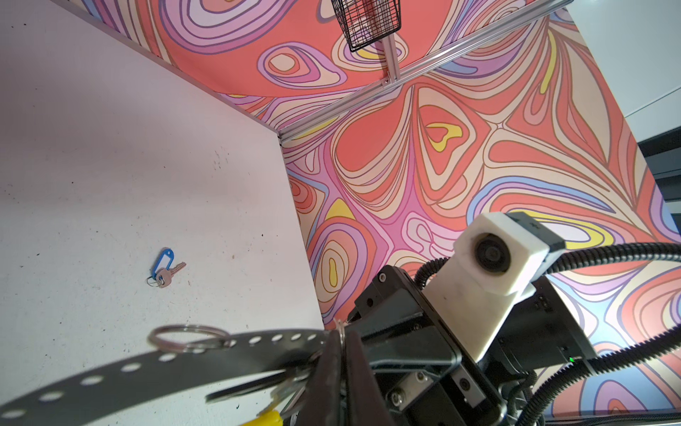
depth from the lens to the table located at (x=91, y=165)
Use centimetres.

Around 32.9 cm

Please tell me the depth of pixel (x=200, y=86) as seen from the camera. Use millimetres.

Around 585 mm

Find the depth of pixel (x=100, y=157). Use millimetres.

Around 341 mm

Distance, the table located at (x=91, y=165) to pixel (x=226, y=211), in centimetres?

Around 22.9 cm

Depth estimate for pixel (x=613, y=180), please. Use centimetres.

Around 60.6 cm

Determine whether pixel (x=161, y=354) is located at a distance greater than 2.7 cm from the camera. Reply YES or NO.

YES

